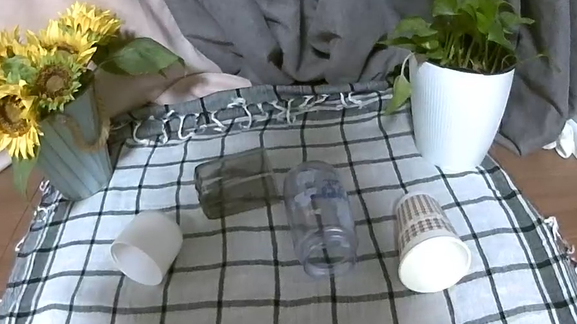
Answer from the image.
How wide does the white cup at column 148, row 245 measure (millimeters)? Around 63 millimeters, I'd say.
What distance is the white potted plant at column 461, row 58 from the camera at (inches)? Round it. Roughly 17 inches.
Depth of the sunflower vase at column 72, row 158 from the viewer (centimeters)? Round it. I'd estimate 52 centimeters.
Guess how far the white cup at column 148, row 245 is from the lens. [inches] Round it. Close to 16 inches.
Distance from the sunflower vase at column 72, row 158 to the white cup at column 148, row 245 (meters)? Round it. Roughly 0.22 meters.
